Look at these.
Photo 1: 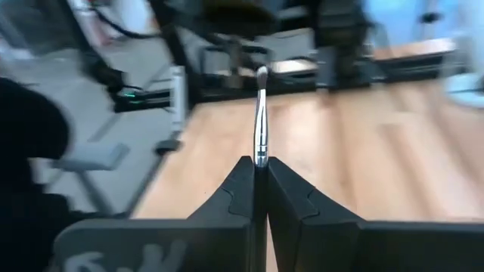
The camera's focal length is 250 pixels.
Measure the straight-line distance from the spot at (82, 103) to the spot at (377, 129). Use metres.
3.494

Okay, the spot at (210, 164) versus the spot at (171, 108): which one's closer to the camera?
spot at (210, 164)

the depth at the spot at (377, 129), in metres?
0.410

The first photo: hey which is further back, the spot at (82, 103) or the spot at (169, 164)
spot at (82, 103)

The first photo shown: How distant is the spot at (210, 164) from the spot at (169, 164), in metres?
0.086

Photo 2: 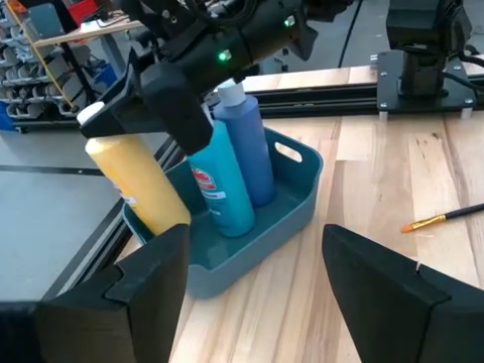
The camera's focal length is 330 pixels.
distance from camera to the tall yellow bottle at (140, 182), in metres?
0.318

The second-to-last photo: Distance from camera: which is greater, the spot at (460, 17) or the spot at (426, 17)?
spot at (426, 17)

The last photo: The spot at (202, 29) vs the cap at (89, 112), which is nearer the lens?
spot at (202, 29)

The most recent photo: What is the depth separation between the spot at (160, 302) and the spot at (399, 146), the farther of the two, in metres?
0.379

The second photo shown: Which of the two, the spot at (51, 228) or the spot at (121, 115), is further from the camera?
spot at (51, 228)

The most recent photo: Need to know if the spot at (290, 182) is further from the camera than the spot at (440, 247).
Yes

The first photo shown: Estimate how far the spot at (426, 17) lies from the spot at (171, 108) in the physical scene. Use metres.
1.017

